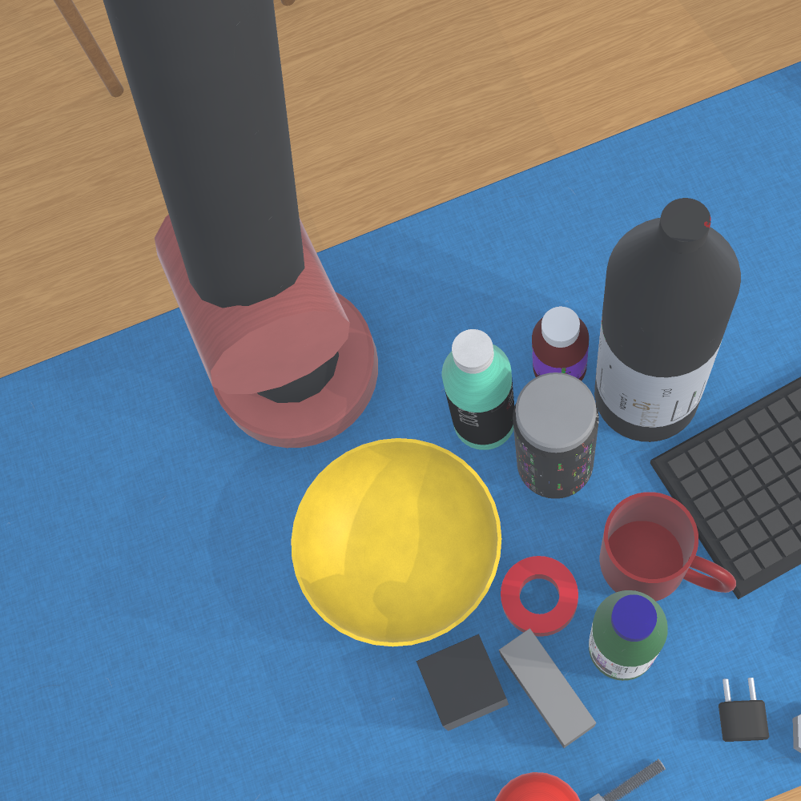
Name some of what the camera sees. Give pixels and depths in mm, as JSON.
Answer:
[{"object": "bottle", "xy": [560, 344], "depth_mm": 942}]

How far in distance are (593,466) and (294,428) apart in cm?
25.1

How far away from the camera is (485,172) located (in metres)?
2.16

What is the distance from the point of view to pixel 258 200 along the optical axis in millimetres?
715

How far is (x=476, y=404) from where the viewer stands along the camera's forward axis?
903mm

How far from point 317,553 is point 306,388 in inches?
5.38

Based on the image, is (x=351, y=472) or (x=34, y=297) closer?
(x=351, y=472)

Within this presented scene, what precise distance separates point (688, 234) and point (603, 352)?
189mm

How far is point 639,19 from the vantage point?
87.75 inches

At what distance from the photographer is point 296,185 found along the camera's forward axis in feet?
7.21

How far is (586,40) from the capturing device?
87.69 inches

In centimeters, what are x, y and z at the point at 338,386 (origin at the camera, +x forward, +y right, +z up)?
(101.0, -5.3, 1.2)

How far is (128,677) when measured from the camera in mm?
984

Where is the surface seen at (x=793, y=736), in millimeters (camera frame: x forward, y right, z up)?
(907, 299, -256)

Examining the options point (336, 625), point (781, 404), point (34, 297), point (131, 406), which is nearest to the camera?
point (336, 625)

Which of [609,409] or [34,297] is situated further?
[34,297]

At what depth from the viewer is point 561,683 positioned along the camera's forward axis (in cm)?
90.4

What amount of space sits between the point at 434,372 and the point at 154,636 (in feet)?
1.07
